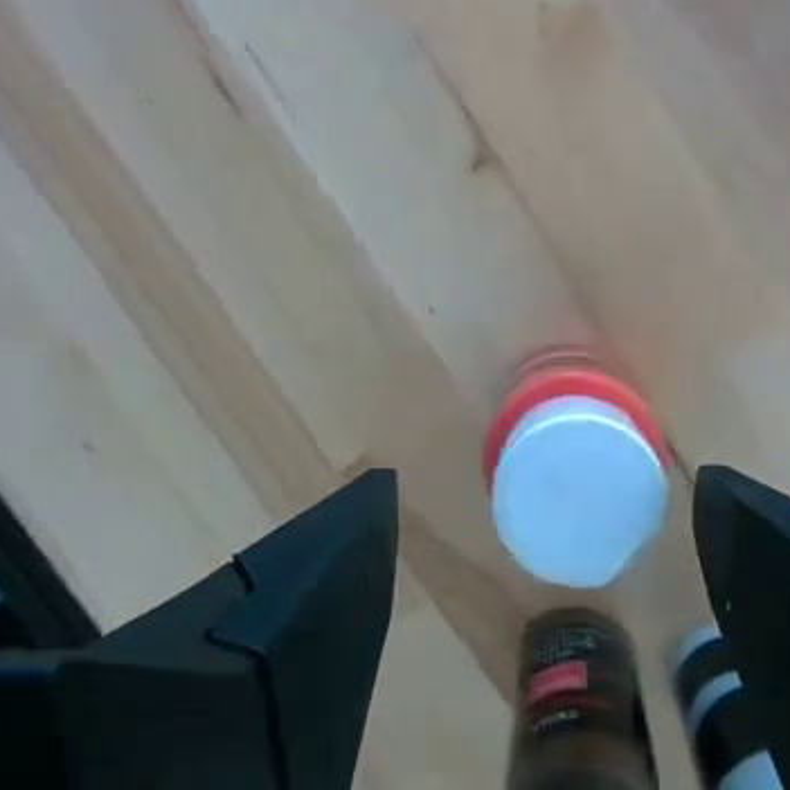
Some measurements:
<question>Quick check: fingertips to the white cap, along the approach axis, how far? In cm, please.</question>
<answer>Still 0.6 centimetres.</answer>
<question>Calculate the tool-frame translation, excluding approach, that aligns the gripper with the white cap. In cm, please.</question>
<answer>Move 0.3 centimetres right and 0.2 centimetres up to align with the white cap.</answer>
